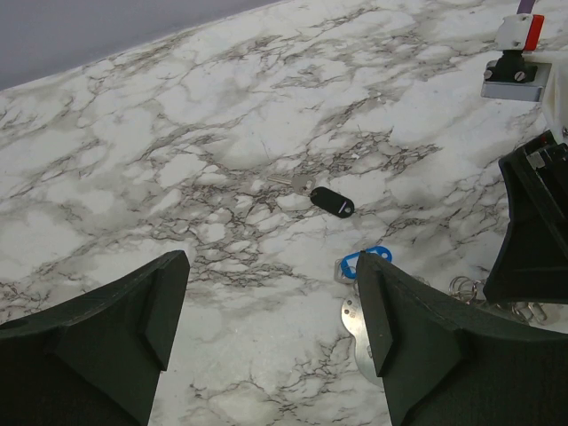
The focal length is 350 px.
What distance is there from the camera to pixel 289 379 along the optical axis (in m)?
0.291

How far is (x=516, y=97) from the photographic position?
0.216 m

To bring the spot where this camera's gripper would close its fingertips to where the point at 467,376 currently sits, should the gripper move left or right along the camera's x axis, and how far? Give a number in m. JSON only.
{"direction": "right", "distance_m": 0.039}

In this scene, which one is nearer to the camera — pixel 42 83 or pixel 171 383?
pixel 171 383

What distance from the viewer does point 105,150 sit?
437mm

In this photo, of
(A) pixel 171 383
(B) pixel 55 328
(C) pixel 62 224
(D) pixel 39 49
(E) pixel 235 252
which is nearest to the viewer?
(B) pixel 55 328

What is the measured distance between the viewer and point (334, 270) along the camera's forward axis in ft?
1.074

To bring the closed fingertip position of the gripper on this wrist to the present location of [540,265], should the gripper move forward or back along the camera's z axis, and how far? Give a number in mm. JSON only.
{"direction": "forward", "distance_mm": 77}

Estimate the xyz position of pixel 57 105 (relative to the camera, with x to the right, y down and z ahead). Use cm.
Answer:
(-32.7, -16.0, 48.9)

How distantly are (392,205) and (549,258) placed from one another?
0.485 ft

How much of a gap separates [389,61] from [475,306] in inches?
12.19

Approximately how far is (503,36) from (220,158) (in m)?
0.290

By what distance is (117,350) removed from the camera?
91mm

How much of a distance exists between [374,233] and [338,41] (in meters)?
0.285

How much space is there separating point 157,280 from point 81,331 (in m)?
0.043

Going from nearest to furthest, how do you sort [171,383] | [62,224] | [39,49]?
[171,383] → [62,224] → [39,49]

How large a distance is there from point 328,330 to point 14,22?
1.870ft

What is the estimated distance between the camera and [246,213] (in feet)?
1.205

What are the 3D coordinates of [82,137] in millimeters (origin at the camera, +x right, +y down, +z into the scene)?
(-270, -106, 454)

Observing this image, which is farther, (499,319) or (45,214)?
(45,214)

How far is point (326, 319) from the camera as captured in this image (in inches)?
12.14

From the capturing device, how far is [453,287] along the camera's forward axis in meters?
0.305

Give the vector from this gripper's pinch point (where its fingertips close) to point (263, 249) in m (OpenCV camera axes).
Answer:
(-0.017, 0.013, 0.197)

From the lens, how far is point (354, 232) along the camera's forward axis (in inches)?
13.43

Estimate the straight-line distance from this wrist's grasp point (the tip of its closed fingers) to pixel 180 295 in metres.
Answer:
0.040

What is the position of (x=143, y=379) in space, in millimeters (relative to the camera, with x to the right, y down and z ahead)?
(-45, 50, 107)

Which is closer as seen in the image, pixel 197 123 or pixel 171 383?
pixel 171 383
